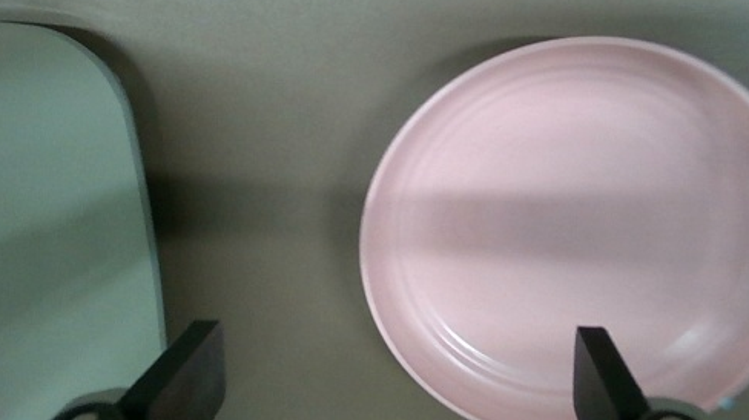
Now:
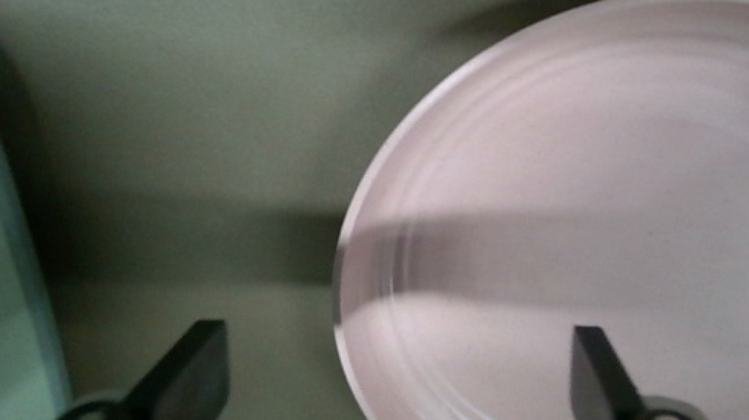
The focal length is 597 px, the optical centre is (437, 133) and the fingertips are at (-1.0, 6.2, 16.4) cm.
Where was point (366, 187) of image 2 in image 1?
[382, 170]
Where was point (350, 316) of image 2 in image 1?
[372, 264]
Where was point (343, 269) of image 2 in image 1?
[366, 229]
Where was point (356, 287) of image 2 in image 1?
[376, 243]
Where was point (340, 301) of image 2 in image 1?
[365, 253]
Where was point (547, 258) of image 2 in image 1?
[508, 223]
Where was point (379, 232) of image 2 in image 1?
[392, 203]
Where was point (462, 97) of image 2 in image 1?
[448, 107]
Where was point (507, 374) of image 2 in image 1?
[480, 310]
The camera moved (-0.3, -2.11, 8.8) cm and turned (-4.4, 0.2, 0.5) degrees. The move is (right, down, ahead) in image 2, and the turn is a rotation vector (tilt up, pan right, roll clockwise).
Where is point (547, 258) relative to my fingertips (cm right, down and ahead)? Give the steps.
Match in image 1: (508, 223)
Lens distortion: small
Corrected for the turn = (508, 223) rotated by (4.4, -0.2, -0.5) degrees = (506, 176)
Disparity in y = 176 − 258 = -82 px
Pixels from centre = 176 − 133 = 43 px
Depth = (focal length × move down − pixels from centre × move ahead) / disparity = (597 × (-2.11) − 43 × 8.8) / (-82) = (-1259.67 − 378.4) / (-82) = -1638.07 / (-82) = 20.0 cm
Right of the camera = (x − centre x) × depth / focal length = (547 − 437) × 20.0 / 597 = 3.7 cm
Down from the camera = (y − centre y) × depth / focal length = (258 − 133) × 20.0 / 597 = 4.2 cm
From the fingertips = (right, down, depth) − fingertips = (3.7, 4.2, 20.0) − (-1.0, 6.2, 16.4) = (4.7, -2.0, 3.6) cm
Is that point where the fingertips would close? no
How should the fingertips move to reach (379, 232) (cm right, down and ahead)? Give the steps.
Match in image 1: (392, 203)
Lens distortion: small
Corrected for the turn = (392, 203) rotated by (4.4, -0.2, -0.5) degrees = (391, 157)
Disparity in y = 157 − 232 = -75 px
Pixels from centre = 157 − 133 = 24 px
Depth = (focal length × move down − pixels from centre × move ahead) / disparity = (597 × (-2.11) − 24 × 8.8) / (-75) = (-1259.67 − 211.2) / (-75) = -1470.87 / (-75) = 19.6 cm
Right of the camera = (x − centre x) × depth / focal length = (379 − 437) × 19.6 / 597 = -1.9 cm
Down from the camera = (y − centre y) × depth / focal length = (232 − 133) × 19.6 / 597 = 3.3 cm
From the fingertips = (right, down, depth) − fingertips = (-1.9, 3.3, 19.6) − (-1.0, 6.2, 16.4) = (-0.9, -2.9, 3.2) cm
Is that point where the fingertips would close? no
